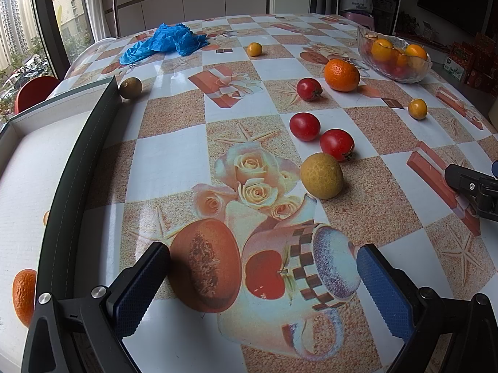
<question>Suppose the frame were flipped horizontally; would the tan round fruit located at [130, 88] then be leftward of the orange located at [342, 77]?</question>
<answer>no</answer>
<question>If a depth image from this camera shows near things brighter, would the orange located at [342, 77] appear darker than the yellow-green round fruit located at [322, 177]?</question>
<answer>yes</answer>
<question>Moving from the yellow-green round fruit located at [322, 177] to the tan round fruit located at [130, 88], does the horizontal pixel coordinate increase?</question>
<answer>no</answer>
